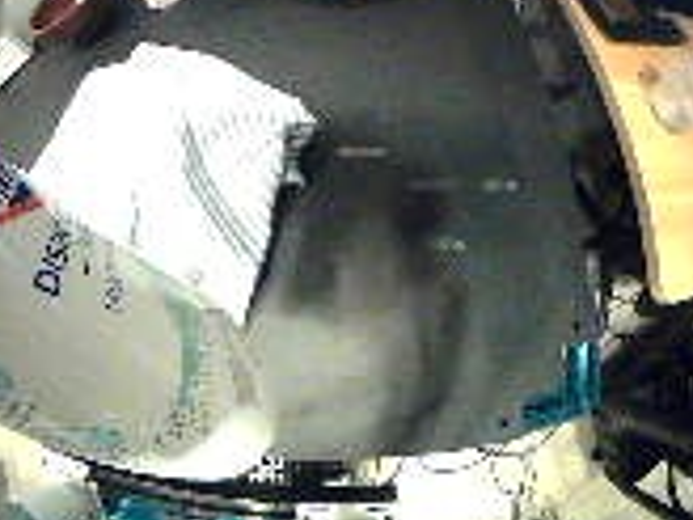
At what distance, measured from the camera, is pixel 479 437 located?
29.4cm

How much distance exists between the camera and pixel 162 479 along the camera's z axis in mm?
384

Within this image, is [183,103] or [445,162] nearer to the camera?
[183,103]

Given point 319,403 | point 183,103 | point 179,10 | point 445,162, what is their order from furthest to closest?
point 179,10 > point 445,162 > point 319,403 > point 183,103

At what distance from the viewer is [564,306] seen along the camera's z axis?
0.307 m

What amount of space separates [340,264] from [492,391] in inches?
8.06

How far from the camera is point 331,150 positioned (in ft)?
1.083

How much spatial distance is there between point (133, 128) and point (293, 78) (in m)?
0.200

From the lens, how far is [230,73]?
315 mm

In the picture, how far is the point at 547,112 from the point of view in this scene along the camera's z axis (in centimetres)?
33.2

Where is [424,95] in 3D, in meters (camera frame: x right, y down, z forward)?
(0.093, -0.191, 0.336)

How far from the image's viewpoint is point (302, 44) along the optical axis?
1.140 ft

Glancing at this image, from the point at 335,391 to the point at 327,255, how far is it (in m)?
0.135

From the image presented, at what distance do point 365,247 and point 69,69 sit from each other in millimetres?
573

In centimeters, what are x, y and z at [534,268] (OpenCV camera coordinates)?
(20.2, 1.2, 31.2)

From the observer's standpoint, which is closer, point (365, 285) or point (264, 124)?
point (264, 124)

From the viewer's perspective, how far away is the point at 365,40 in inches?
13.64

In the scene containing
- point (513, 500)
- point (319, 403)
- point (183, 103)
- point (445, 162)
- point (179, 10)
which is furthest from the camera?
point (513, 500)

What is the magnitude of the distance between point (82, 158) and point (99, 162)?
5.5 centimetres

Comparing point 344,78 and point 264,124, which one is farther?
point 344,78

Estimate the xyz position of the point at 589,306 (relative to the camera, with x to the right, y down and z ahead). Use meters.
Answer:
(0.275, 0.058, 0.306)

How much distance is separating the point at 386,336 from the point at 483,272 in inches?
4.67

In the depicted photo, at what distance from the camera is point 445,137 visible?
33.0cm
